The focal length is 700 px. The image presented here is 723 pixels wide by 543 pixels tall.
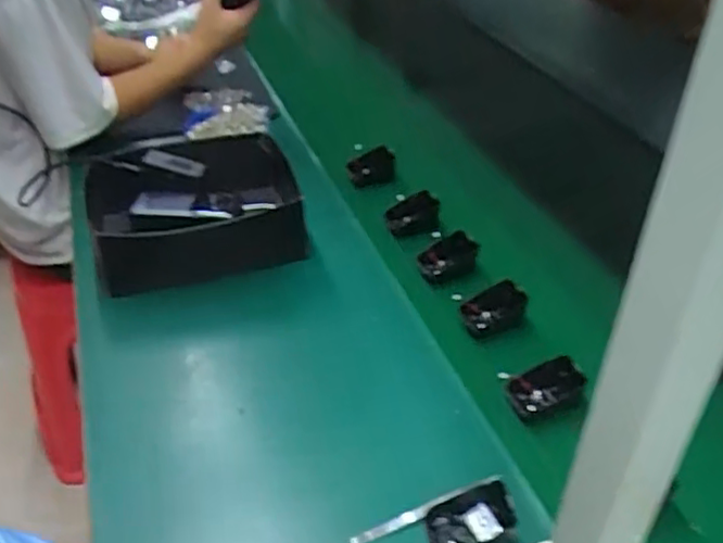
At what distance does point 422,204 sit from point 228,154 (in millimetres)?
233

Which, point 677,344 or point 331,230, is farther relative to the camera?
point 331,230

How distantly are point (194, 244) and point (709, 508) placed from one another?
0.535 meters

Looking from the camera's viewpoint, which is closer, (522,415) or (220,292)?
(522,415)

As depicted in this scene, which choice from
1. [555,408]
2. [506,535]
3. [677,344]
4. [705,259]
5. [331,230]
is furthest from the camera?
[331,230]

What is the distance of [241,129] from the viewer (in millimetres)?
831

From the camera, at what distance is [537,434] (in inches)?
24.64

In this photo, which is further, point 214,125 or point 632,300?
point 214,125

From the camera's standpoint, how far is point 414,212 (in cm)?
83.5

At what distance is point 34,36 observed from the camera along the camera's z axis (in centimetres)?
76.2

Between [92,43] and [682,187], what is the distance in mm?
860

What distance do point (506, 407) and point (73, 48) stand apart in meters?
0.605

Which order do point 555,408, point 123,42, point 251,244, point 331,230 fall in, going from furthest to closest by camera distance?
1. point 123,42
2. point 331,230
3. point 251,244
4. point 555,408

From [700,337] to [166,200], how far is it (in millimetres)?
574

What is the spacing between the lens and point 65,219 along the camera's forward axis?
950mm

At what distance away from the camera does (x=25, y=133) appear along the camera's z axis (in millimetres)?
856

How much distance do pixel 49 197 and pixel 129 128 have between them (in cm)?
14.3

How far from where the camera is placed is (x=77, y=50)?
2.586ft

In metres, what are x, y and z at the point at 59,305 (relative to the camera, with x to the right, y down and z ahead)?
(-0.470, 0.053, 1.094)

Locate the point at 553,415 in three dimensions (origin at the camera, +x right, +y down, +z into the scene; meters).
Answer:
(0.172, 0.129, 0.631)

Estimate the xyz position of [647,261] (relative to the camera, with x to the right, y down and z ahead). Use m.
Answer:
(0.132, -0.005, 0.325)

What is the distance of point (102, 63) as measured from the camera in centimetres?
95.3

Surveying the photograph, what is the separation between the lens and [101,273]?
0.712m
